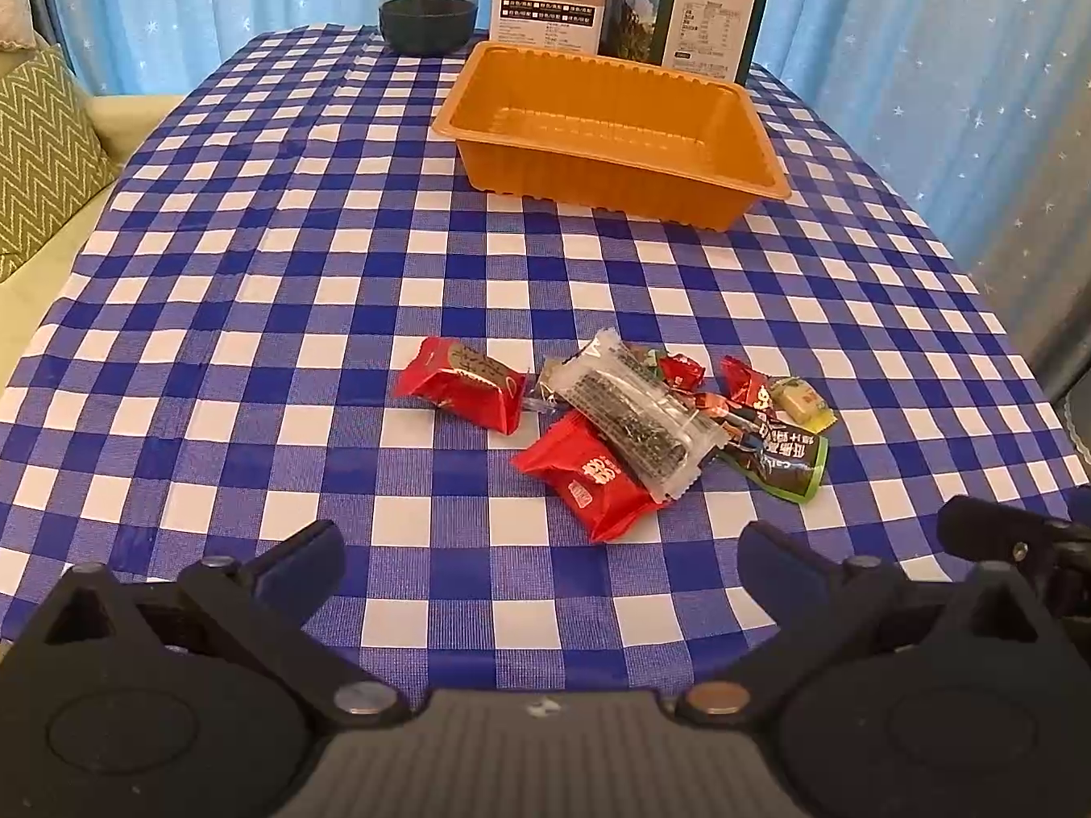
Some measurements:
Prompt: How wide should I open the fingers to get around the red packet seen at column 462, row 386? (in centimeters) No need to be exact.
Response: approx. 4 centimeters

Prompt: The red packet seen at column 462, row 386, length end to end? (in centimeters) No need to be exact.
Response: approx. 6 centimeters

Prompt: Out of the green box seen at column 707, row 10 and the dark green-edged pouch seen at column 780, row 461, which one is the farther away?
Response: the green box

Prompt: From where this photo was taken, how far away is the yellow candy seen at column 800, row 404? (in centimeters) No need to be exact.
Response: approx. 34 centimeters

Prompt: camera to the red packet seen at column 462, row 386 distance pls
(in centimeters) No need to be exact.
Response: approx. 30 centimeters

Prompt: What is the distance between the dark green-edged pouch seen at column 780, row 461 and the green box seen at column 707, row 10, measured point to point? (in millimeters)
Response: approx. 507 millimeters

